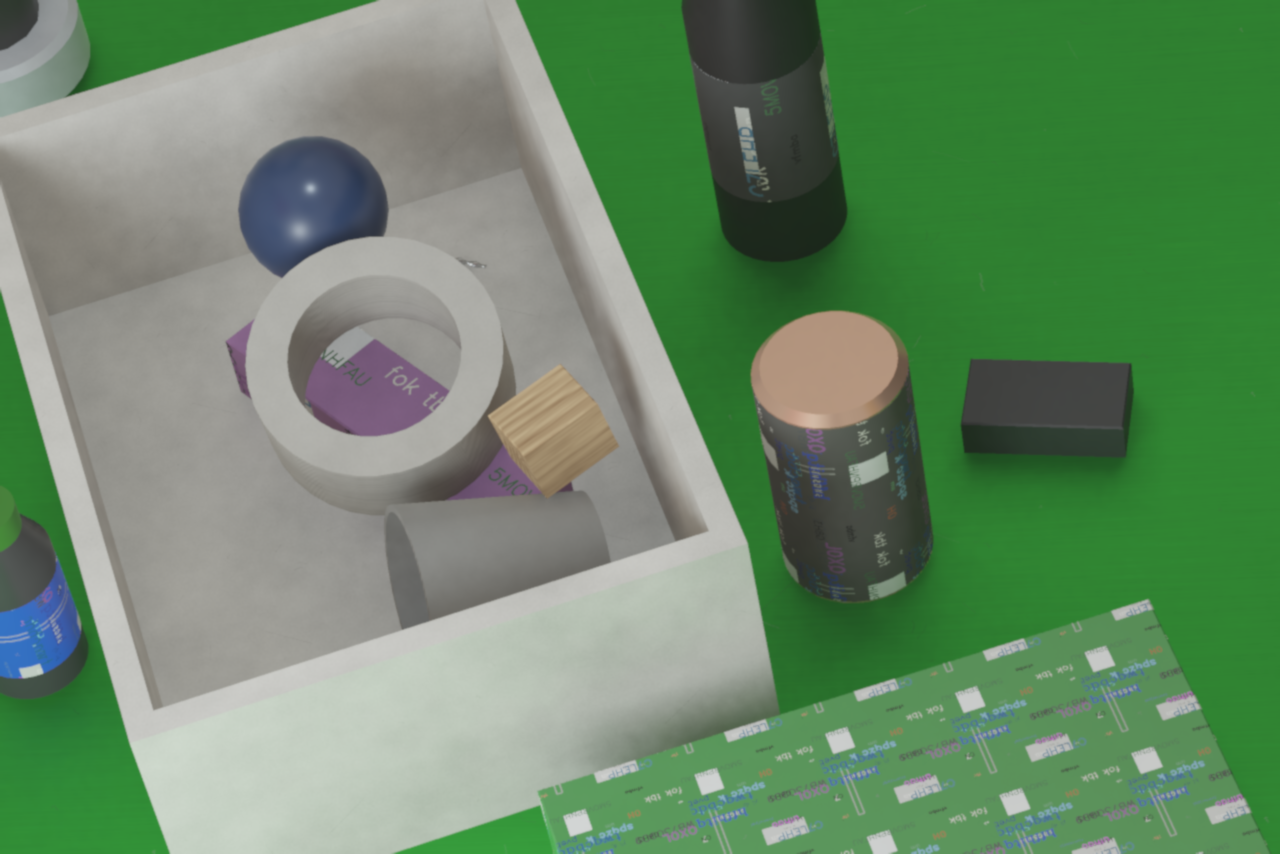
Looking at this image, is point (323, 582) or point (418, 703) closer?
point (418, 703)

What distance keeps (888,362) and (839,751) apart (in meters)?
0.17

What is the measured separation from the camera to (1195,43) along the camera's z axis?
213.3cm

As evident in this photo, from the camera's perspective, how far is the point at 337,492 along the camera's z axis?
193.7cm

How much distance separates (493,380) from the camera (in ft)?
6.30

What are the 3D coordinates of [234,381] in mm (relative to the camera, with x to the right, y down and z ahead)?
(-188, -21, 2070)

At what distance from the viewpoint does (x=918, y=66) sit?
2.15 m

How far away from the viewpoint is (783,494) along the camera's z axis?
74.57 inches

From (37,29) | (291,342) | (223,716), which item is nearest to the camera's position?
(223,716)

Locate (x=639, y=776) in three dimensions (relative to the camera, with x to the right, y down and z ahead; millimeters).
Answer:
(0, 142, 1817)

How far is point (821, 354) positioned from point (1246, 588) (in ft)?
0.70

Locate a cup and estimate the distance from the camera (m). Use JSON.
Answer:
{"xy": [486, 549], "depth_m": 1.875}

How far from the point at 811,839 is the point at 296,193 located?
38.7cm

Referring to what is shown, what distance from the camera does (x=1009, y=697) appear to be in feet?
5.96

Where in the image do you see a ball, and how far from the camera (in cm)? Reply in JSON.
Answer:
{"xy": [309, 201], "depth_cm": 195.8}

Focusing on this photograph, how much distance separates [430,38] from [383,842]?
402 mm

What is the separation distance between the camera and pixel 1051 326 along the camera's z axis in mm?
2025

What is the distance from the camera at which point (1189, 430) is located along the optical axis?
6.470ft

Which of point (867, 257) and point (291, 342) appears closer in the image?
point (291, 342)
